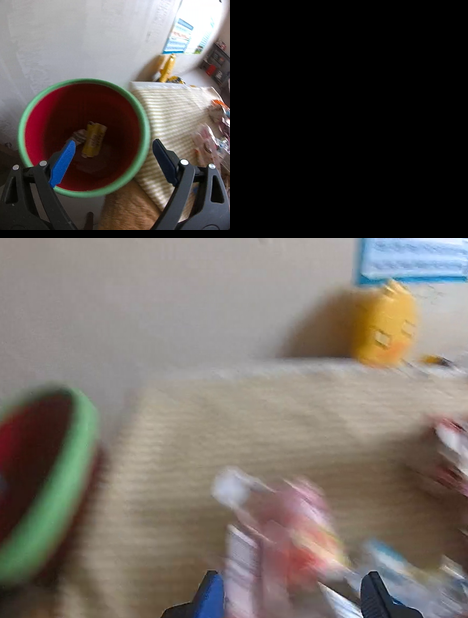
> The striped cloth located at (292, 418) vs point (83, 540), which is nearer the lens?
point (83, 540)
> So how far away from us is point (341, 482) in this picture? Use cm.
26.0cm
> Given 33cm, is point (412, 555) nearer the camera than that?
yes
